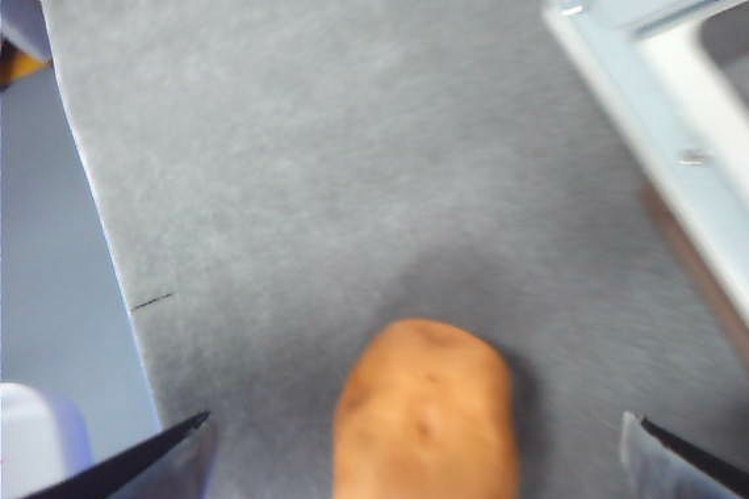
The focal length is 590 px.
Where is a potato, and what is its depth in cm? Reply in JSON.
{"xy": [425, 452], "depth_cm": 17.8}
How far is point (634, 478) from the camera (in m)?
0.130
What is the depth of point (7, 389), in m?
0.268
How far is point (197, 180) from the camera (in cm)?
28.0
